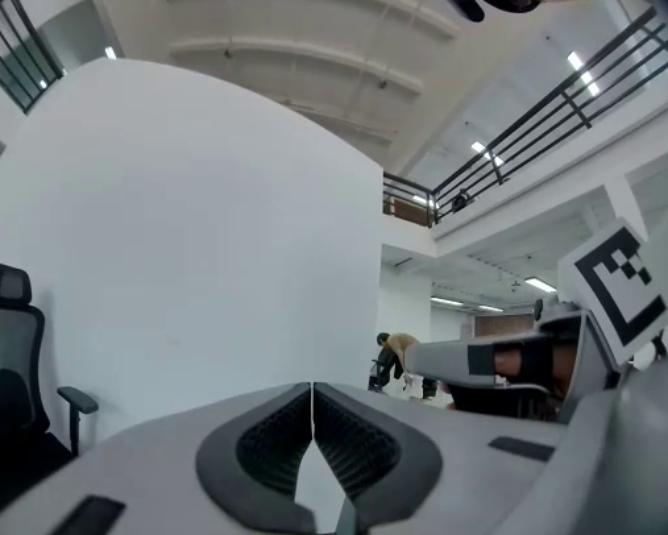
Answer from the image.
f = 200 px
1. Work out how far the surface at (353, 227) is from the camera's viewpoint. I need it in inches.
Its depth is about 35.1 inches.
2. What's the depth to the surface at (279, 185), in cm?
About 85.2 centimetres.
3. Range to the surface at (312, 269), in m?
Approximately 0.793 metres.
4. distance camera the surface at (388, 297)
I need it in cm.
Somewhere near 399.9 centimetres.
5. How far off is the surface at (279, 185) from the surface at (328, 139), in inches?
roughly 16.6 inches
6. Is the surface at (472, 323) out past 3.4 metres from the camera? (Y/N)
Y
